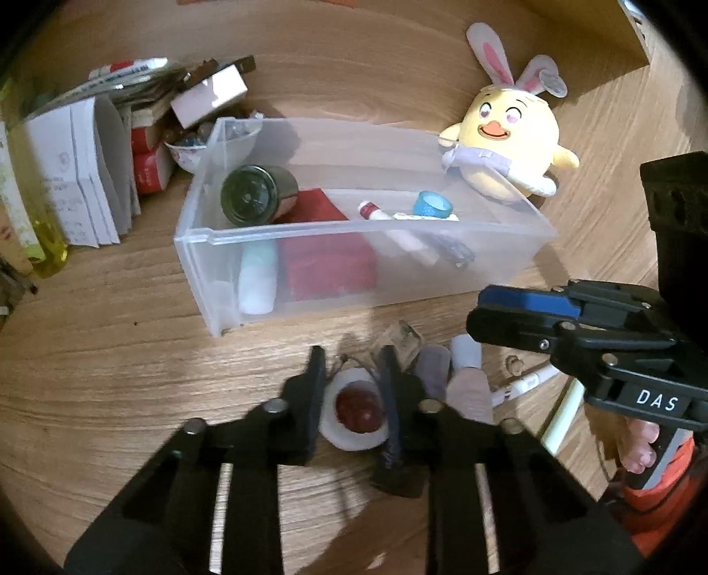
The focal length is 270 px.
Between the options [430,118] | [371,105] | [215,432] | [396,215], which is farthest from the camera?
[430,118]

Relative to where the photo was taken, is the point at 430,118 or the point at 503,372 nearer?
the point at 503,372

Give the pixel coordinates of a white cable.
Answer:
[527,381]

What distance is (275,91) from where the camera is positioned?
0.26 m

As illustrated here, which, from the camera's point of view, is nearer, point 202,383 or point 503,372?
point 202,383

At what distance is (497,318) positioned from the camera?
4.34 inches

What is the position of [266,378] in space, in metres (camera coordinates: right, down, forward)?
(-0.048, 0.051, 0.139)

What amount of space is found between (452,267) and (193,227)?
0.15 meters

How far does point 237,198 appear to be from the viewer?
0.15 m

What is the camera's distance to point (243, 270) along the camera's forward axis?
0.377 feet

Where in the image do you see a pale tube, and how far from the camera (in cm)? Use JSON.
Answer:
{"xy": [469, 389], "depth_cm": 13.5}

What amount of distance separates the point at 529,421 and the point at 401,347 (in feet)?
0.37

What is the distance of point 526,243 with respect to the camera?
0.17 meters

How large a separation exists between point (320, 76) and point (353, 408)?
0.35 metres

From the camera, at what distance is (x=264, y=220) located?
0.528 feet

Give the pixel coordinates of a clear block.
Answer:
(401, 341)

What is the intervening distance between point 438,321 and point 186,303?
0.18m

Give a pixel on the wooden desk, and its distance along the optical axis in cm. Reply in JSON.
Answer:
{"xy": [133, 376], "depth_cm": 11.5}

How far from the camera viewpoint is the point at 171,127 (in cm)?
19.0

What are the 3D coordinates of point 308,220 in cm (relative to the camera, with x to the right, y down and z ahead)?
(-3.4, -5.0, 20.1)

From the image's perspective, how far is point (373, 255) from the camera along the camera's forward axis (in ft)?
0.45
